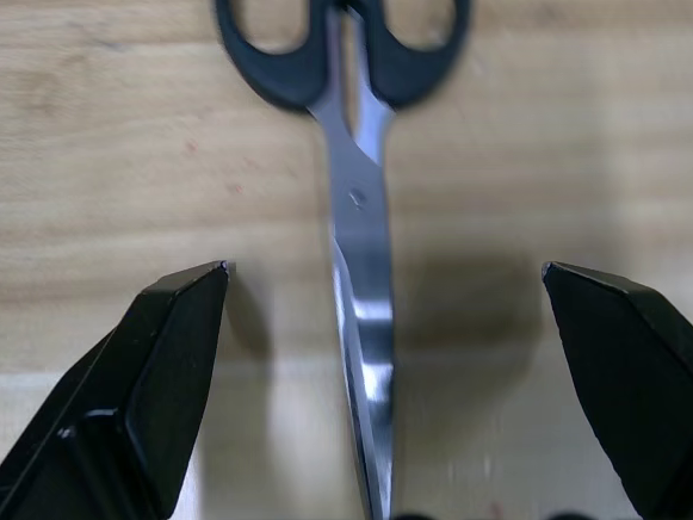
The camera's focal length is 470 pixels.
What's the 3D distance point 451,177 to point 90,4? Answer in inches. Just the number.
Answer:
4.1
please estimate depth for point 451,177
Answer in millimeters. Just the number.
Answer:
117
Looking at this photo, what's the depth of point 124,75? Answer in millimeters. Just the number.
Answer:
120
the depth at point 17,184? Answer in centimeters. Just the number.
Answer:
11.4
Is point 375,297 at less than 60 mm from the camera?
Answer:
No.
